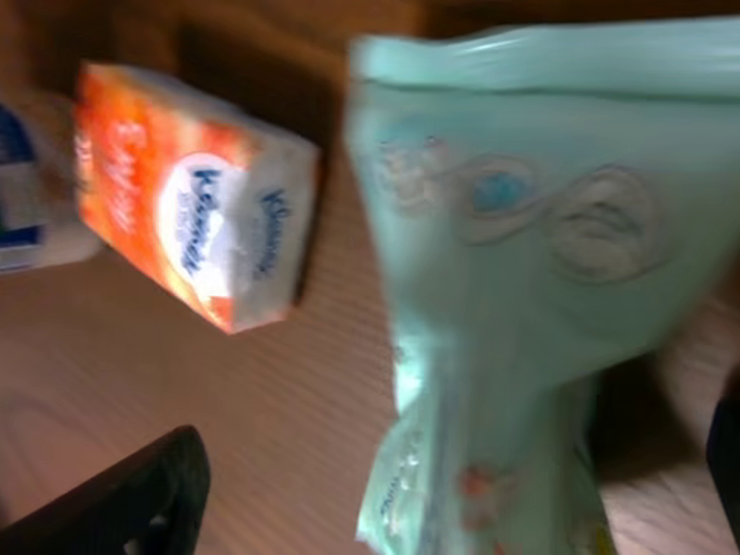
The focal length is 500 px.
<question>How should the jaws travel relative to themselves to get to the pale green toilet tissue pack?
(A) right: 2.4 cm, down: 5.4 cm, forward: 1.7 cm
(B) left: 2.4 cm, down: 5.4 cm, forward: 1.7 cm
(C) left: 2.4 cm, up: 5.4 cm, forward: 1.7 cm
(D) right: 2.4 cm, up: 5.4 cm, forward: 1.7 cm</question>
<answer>(D) right: 2.4 cm, up: 5.4 cm, forward: 1.7 cm</answer>
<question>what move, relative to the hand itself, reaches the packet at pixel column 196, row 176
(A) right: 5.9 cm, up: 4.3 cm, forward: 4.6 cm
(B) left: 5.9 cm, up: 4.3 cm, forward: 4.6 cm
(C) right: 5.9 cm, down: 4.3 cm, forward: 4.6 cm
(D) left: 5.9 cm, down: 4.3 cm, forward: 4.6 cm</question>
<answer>(B) left: 5.9 cm, up: 4.3 cm, forward: 4.6 cm</answer>
